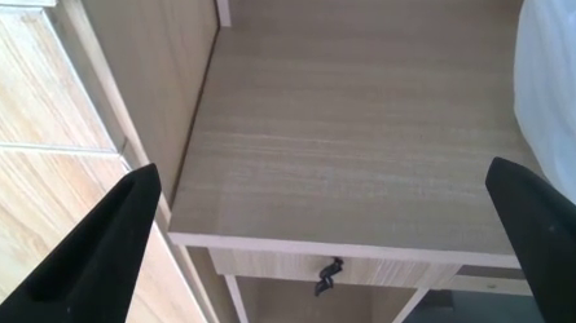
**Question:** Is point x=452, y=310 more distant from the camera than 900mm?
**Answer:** yes

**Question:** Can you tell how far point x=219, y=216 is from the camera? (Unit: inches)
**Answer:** ~17.3in

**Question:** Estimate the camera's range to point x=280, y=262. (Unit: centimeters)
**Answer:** ~50.4cm

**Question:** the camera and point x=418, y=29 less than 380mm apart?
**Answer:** no

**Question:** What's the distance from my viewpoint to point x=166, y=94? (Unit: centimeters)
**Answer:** ~42.2cm

